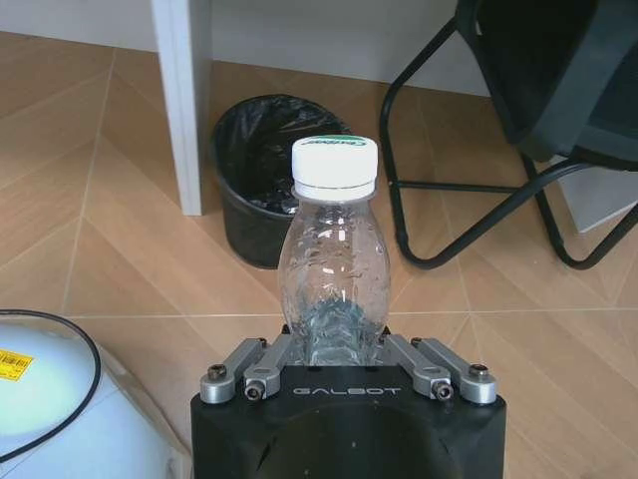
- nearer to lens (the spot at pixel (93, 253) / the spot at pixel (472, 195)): the spot at pixel (93, 253)
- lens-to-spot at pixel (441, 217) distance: 0.968 meters
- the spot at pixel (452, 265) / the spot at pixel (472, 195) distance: 0.227 meters
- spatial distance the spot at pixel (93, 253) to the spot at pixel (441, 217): 0.777 meters
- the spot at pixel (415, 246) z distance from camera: 0.917 meters
